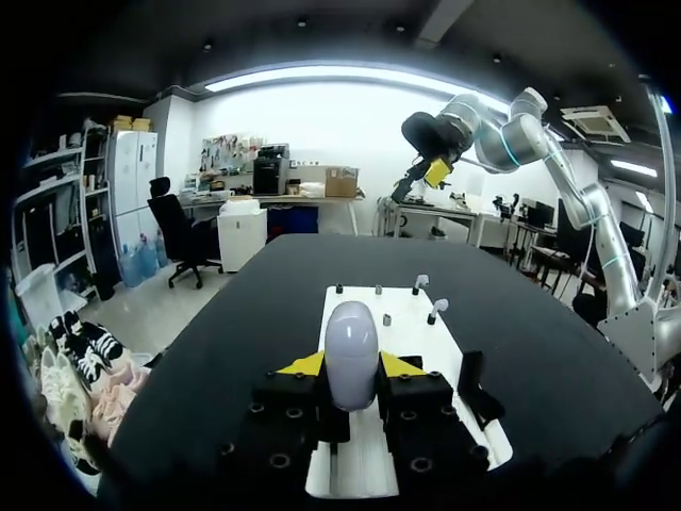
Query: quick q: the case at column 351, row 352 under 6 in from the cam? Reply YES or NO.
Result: YES
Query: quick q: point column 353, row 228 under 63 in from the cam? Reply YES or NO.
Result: NO
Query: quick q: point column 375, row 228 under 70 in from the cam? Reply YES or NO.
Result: NO
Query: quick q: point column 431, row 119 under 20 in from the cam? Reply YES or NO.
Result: YES
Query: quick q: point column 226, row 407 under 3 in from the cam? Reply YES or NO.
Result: NO
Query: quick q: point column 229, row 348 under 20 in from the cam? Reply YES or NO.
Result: YES
